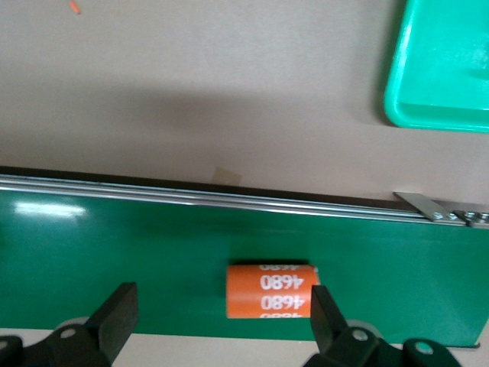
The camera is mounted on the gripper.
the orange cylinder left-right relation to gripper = right
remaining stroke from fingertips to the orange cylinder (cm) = 8.3
